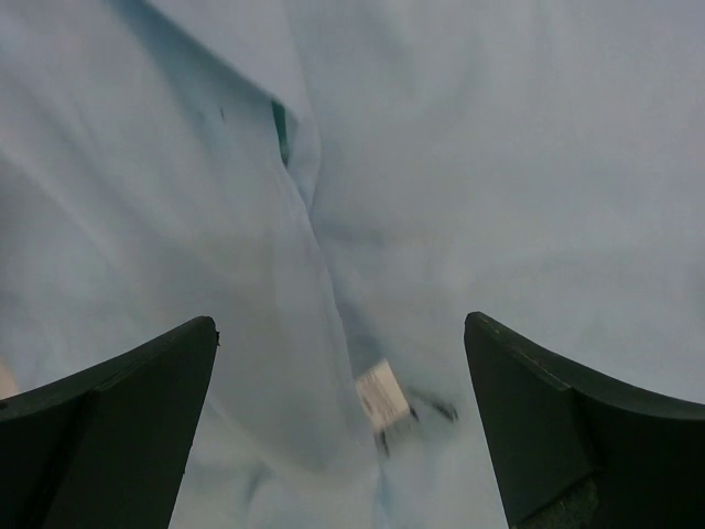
What is the distance between the camera and the small white label seen at column 382, row 397 (centimetres)?
Answer: The camera is separated from the small white label seen at column 382, row 397 by 25.8cm.
Give me the depth of point column 441, row 328. Report lengths in centimetres.
Answer: Relative to the camera, point column 441, row 328 sits at a depth of 25.2cm.
Need depth of point column 337, row 116 from the camera. Report lengths in centimetres.
Answer: From the viewpoint of this photo, point column 337, row 116 is 23.5cm away.
How far does the camera sit from point column 647, row 366 (centimetres)?
Answer: Point column 647, row 366 sits 25.4cm from the camera.
